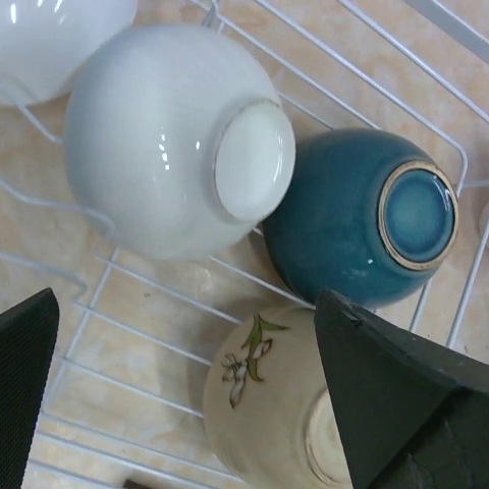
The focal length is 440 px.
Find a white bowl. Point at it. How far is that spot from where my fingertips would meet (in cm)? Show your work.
Where the fingertips would meet: pixel (186, 301), depth ≈ 14.9 cm
White bowl: pixel (175, 138), depth ≈ 17.4 cm
Forward = object depth − fingertip depth = 17.4 − 14.9 = 2.5 cm
Right of the fingertips ≈ -0.4 cm
Down from the fingertips ≈ -6.1 cm
Distance = √(forward² + right² + down²) = √(2.5² + (-0.4)² + (-6.1)²) = 6.6 cm
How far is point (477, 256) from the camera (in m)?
0.34
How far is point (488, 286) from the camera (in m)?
0.39
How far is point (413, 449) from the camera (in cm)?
8.6
